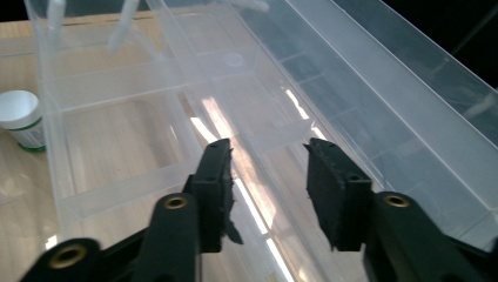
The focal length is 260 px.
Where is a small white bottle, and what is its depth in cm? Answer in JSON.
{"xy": [19, 108], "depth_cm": 24.0}
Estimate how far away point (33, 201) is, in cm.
24.9
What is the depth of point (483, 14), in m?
1.401
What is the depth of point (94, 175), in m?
0.281
